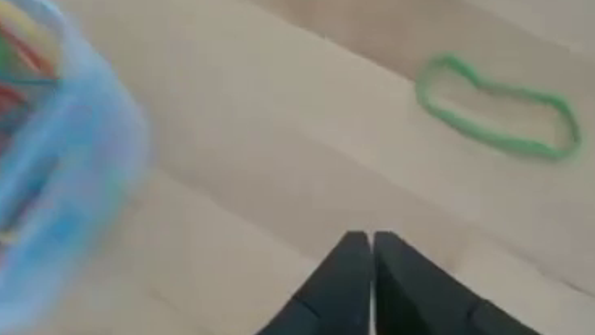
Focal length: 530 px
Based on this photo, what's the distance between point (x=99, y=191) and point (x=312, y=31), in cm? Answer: 12.3 cm
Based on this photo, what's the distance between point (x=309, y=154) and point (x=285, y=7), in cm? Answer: 7.7 cm
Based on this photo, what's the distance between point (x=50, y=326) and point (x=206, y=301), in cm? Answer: 7.2 cm
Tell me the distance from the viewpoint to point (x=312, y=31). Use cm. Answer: 25.3 cm
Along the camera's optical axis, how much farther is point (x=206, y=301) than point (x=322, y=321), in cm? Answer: 16.1 cm
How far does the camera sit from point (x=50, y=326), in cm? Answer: 23.6 cm
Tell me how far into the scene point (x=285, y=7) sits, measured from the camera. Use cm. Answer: 25.9 cm
